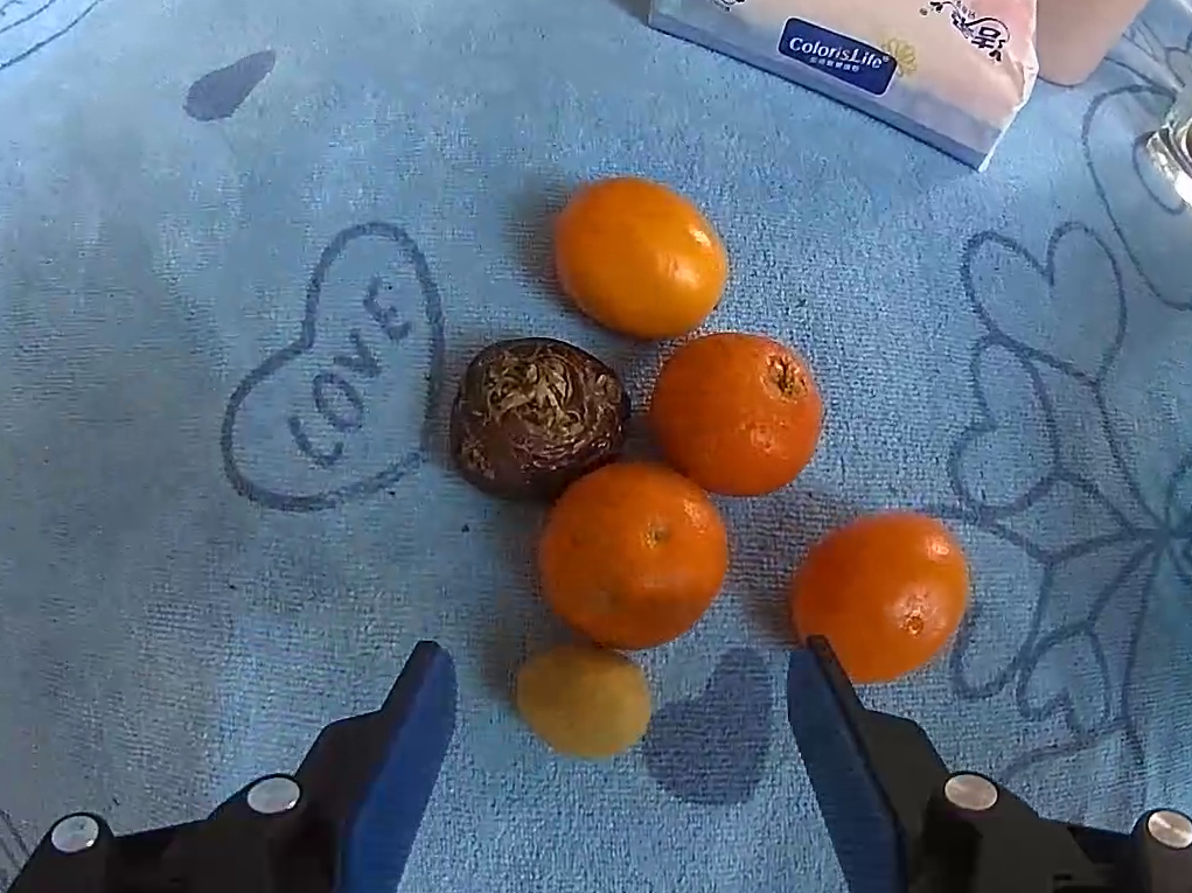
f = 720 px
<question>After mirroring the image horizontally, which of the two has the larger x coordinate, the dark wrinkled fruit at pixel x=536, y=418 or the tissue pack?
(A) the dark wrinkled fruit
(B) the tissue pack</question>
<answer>A</answer>
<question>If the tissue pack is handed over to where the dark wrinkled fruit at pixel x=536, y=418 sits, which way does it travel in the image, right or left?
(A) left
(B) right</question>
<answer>A</answer>
